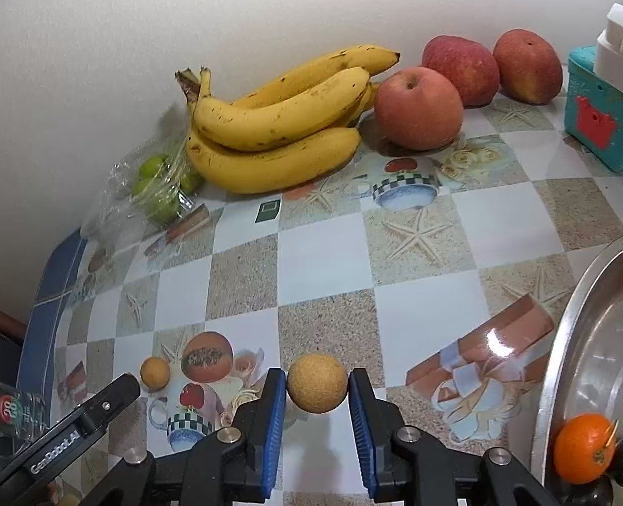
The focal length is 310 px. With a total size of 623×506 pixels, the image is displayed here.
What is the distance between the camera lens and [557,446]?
0.088 m

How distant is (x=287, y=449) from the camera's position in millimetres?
155

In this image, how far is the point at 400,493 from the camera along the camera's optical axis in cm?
5.8

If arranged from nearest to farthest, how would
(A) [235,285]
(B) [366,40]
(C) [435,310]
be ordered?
1. (C) [435,310]
2. (A) [235,285]
3. (B) [366,40]

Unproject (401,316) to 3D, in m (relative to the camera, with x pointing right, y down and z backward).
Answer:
(0.053, 0.036, -0.171)

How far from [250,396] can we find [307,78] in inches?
10.36

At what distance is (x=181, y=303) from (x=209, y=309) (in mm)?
37

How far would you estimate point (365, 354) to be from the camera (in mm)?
168

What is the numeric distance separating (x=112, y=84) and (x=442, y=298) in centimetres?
44.2

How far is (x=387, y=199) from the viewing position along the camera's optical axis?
21.8 cm

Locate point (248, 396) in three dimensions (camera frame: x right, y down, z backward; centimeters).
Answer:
(-4.2, 9.4, -18.3)

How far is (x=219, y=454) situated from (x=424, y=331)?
0.132 meters

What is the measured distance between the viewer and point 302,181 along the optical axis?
0.258 meters

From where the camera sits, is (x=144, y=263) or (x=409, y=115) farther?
(x=144, y=263)

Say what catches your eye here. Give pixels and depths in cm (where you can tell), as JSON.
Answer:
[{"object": "small round tan fruit", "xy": [316, 382], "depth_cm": 10.9}, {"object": "teal box", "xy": [610, 121]}, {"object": "checked bench", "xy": [315, 255], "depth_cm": 21.5}, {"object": "steel bowl", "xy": [560, 355], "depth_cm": 10.0}]

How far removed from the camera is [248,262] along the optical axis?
0.779 feet

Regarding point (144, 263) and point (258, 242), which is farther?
point (144, 263)

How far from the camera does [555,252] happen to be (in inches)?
5.93
